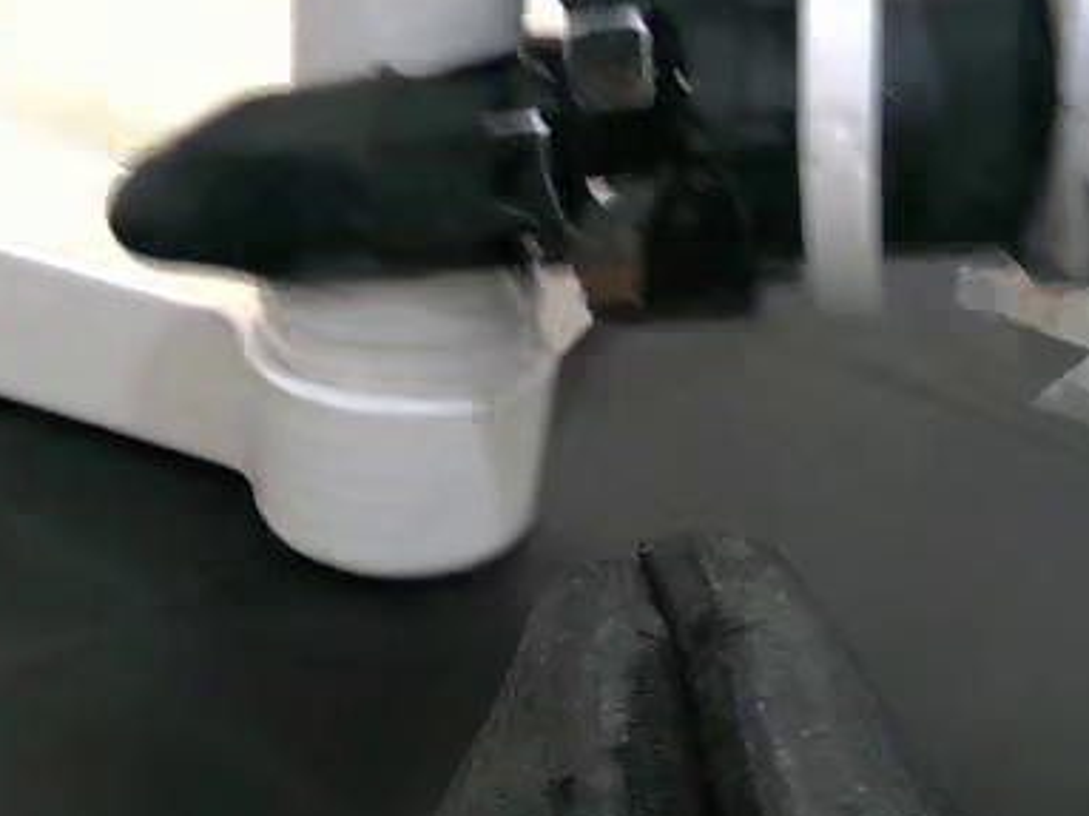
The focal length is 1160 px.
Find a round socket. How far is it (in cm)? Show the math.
Pixel: (402, 436)
Opposite edges: (248, 426), (547, 426)
Size in the image = 547 - 248 = 299 px
True size ≈ 6.1 cm
Depth = focal length · true size / size in the image = 1160 · 6.1 / 299 = 23.7 cm
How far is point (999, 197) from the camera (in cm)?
16.3
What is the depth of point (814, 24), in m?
0.153
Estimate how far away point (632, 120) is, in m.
0.164
